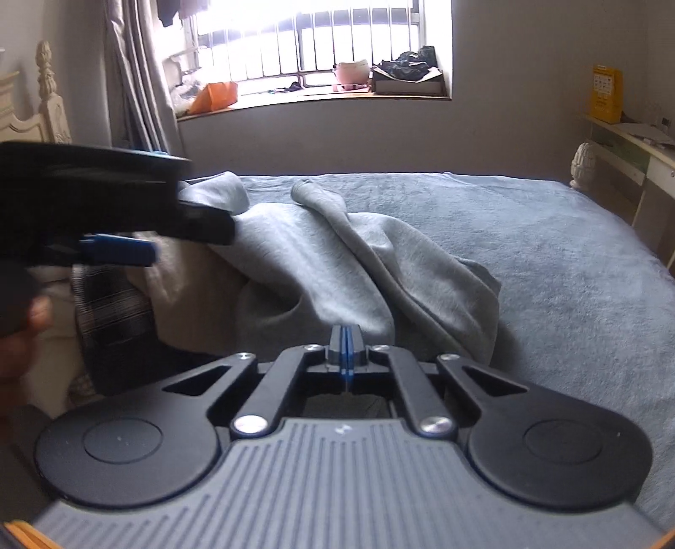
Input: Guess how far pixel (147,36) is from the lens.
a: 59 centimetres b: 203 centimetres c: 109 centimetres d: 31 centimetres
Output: c
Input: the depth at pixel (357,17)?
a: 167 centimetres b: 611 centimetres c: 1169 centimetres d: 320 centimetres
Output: a
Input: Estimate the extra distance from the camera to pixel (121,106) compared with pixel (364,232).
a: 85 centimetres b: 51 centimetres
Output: a
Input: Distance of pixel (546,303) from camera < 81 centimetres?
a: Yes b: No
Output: a
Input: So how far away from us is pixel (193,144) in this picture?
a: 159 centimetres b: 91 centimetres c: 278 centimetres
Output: a
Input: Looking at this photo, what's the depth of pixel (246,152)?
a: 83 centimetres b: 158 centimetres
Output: b
